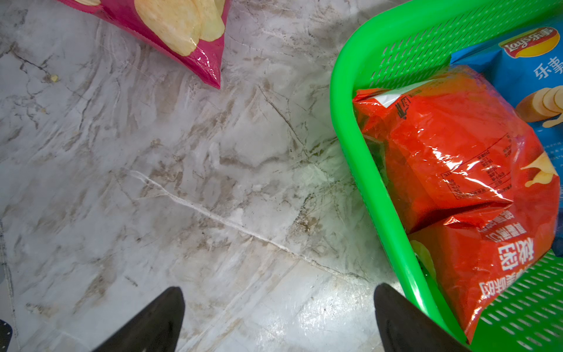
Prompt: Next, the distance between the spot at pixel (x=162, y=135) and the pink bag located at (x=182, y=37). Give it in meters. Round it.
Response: 0.10

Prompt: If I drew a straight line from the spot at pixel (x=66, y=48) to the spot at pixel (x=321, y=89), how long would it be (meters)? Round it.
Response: 0.32

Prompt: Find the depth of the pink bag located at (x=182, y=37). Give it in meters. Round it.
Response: 0.18

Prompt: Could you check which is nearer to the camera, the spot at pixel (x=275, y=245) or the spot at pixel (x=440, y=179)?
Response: spot at pixel (x=440, y=179)

